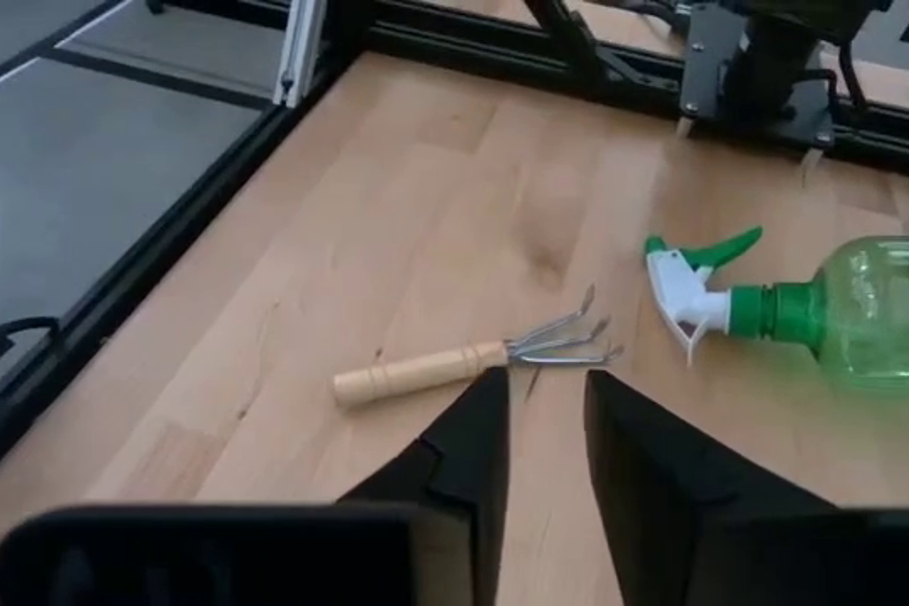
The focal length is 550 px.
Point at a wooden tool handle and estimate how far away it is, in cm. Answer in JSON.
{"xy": [377, 381], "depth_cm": 28.0}
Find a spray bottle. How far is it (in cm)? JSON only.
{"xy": [891, 317], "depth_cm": 27.5}
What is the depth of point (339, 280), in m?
0.334
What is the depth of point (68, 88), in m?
1.757
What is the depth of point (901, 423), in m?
0.305
